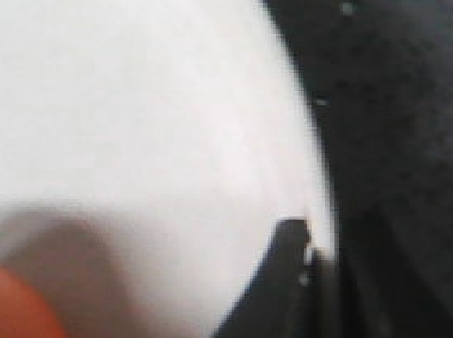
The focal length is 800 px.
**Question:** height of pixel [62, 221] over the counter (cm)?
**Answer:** 2 cm.

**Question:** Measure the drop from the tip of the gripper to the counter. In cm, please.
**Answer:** 4 cm.

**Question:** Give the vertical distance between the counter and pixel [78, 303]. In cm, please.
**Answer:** 2 cm.

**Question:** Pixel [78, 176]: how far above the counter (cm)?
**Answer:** 2 cm.

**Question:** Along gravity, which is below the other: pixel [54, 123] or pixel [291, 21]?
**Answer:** Pixel [291, 21].

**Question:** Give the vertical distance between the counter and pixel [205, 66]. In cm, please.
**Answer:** 3 cm.

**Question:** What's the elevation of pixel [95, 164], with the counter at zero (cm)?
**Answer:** 2 cm.

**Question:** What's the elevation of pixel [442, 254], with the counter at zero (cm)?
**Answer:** 0 cm.

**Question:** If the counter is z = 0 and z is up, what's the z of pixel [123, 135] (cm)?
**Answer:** 2 cm.

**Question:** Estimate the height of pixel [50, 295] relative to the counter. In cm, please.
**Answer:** 2 cm.

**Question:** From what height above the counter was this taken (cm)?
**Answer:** 16 cm.

